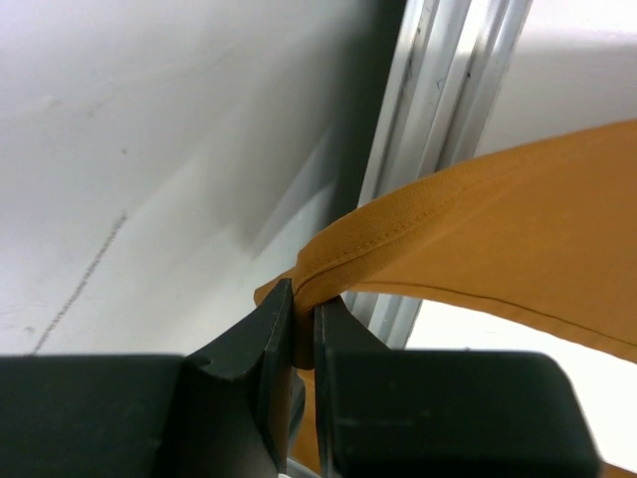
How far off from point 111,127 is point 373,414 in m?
0.148

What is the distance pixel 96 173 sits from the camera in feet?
0.471

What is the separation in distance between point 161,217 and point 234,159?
0.055 meters

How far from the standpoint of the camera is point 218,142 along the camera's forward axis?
0.200 metres

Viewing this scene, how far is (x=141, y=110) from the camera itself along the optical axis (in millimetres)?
151

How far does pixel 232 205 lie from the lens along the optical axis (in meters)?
0.234

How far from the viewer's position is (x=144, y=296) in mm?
195

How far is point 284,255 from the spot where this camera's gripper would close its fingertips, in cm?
18.5

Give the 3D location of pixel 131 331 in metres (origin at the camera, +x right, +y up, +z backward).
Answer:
(-0.094, -0.045, -0.196)

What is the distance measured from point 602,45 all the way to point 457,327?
0.184m

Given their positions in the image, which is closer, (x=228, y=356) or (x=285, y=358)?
(x=228, y=356)

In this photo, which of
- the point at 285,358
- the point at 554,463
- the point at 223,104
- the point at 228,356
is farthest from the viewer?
the point at 223,104

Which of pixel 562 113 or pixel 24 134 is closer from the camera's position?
pixel 24 134

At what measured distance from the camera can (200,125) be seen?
18.4cm

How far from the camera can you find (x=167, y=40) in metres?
0.150

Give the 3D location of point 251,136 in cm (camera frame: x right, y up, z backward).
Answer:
(-3.8, 6.0, -22.3)

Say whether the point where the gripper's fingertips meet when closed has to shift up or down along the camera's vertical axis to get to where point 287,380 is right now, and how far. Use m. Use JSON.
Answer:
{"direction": "down", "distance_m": 0.023}

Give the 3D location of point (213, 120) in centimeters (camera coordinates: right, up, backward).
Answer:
(-5.1, 5.9, -19.0)

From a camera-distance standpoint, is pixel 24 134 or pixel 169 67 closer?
pixel 24 134

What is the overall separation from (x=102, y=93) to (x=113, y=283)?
0.081m

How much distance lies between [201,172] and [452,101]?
15.5 cm

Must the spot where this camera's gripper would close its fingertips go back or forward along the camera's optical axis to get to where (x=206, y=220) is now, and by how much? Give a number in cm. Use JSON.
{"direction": "forward", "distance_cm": 6.8}

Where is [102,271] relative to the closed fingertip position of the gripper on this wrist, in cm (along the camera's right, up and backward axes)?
(-8.5, 0.4, -1.4)

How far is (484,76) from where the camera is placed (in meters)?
0.214

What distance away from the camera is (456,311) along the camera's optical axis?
0.887 feet

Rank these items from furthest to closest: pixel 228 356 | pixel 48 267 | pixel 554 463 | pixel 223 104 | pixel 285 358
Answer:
1. pixel 223 104
2. pixel 48 267
3. pixel 285 358
4. pixel 228 356
5. pixel 554 463

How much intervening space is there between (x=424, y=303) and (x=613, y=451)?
0.171 metres
